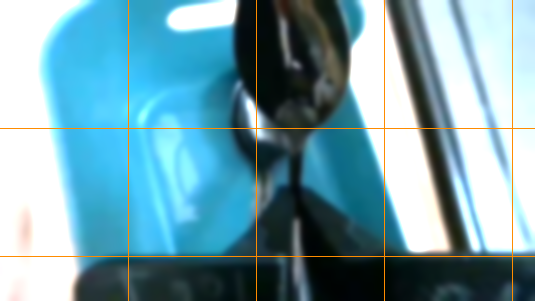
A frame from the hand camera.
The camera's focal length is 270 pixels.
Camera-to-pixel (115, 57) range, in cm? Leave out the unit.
12.5
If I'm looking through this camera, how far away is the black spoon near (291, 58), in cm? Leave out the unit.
9.3
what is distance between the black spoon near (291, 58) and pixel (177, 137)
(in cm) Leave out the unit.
10.6
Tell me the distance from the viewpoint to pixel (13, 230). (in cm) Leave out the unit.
14.6
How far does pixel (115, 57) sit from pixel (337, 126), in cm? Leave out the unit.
12.4
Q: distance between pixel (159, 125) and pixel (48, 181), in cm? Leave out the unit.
6.8
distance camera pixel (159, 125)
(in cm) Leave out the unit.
17.0
